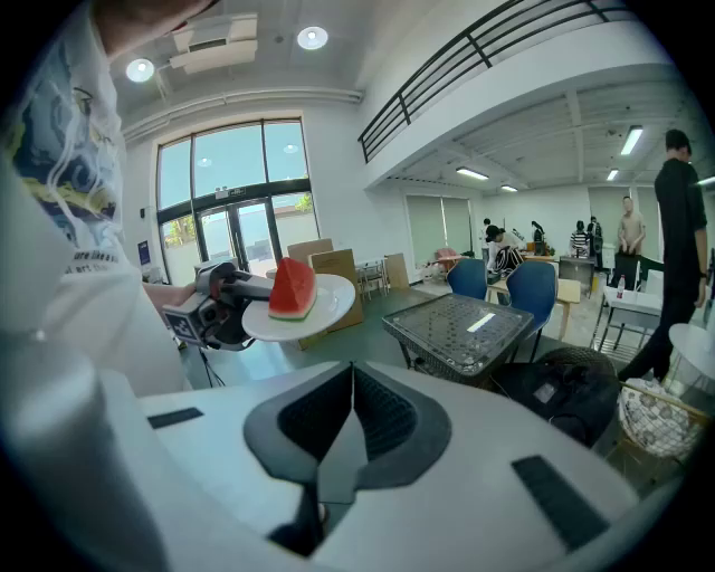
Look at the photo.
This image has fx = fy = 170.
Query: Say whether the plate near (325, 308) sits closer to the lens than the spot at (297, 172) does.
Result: Yes
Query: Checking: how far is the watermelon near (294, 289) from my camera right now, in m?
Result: 0.186 m
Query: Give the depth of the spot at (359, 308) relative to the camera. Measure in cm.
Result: 236.9 cm
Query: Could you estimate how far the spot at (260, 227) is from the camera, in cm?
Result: 325.2 cm
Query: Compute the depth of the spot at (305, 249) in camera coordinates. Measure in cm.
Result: 257.1 cm
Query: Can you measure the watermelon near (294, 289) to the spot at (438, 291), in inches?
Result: 157.0 in
